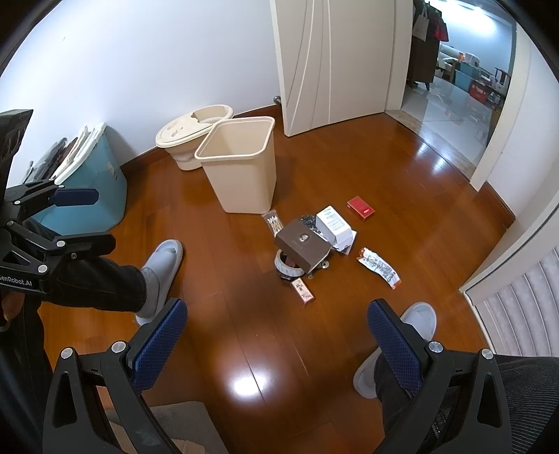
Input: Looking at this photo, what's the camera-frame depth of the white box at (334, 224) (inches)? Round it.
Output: 22 inches from the camera.
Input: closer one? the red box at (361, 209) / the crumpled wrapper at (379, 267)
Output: That would be the crumpled wrapper.
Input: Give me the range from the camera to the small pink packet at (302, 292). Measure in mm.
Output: Looks like 546 millimetres.
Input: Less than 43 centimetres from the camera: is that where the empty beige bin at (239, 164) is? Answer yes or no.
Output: No.
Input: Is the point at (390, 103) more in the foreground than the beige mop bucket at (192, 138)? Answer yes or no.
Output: No.
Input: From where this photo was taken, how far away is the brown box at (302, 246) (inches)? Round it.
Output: It's about 22 inches away.
